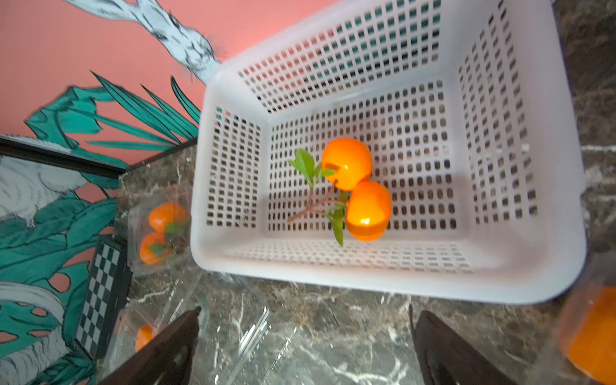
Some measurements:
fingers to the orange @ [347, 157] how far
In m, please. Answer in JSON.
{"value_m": 0.179}

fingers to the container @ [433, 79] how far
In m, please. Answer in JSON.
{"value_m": 0.299}

